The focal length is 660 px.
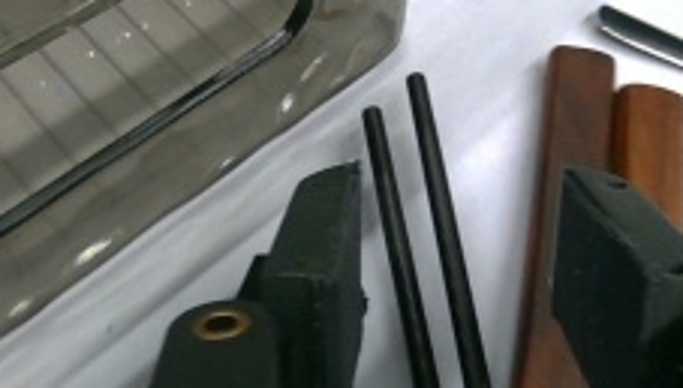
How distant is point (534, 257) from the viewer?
0.433 ft

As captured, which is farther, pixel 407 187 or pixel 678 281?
pixel 407 187

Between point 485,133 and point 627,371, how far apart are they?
0.285 ft

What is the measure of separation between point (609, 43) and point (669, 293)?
11.5cm

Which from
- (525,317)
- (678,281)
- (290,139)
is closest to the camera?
(678,281)

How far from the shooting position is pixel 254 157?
0.15m

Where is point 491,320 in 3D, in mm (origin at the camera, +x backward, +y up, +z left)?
(-134, -26, -31)

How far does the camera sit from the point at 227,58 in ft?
0.38

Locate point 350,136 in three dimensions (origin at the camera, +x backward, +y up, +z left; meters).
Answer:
(-0.153, 0.013, -0.002)

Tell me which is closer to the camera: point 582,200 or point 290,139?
point 582,200

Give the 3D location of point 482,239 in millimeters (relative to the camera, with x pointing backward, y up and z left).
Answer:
(-142, -10, -31)

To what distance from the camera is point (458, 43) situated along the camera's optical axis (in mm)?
165

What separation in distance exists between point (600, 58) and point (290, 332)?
0.376 ft

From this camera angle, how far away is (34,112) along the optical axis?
9.4 cm

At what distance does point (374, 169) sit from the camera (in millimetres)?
140

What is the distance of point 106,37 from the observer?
93 millimetres

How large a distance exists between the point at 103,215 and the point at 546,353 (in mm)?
86

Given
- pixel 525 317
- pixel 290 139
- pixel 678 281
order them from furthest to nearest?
pixel 290 139 > pixel 525 317 > pixel 678 281

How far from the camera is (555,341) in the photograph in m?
0.12

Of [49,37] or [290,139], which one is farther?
[290,139]

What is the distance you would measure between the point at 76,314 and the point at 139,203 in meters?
0.03

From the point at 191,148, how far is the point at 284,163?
0.086ft

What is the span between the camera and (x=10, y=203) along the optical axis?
10.4 centimetres
